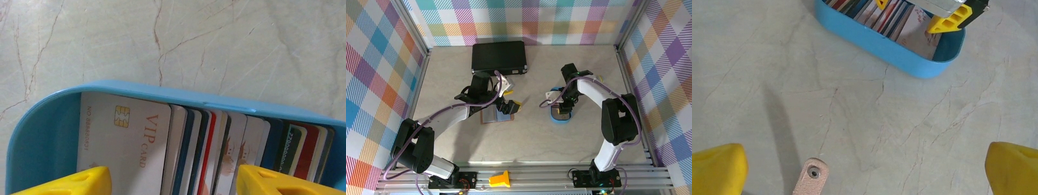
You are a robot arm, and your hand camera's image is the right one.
Operator: Would the tan leather strap at (806, 190) remain out ahead of the end effector after it moves 0.04 m forward?
Robot: Yes.
Operator: How much up or down, in tool terms, separates the jaws' aim from the tan leather strap at (806, 190)?
Robot: 0.12 m down.
Operator: How far to the side of the end effector does the tan leather strap at (806, 190) lie?
Robot: 0.05 m left.
